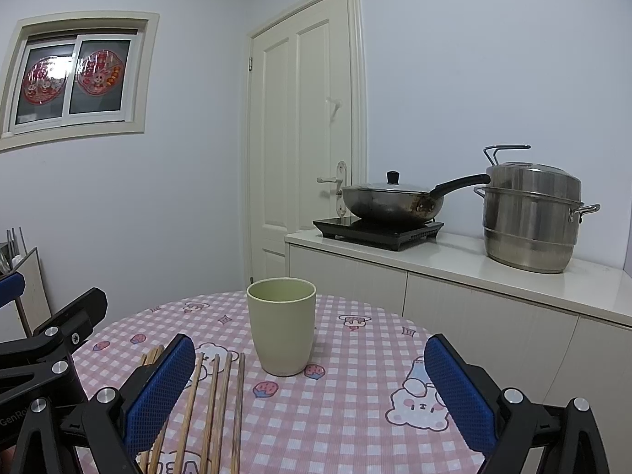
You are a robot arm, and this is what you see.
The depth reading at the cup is 11.0 in.
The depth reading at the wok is 27.7 in.
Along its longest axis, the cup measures 4.7 in.
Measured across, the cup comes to 2.8 in.
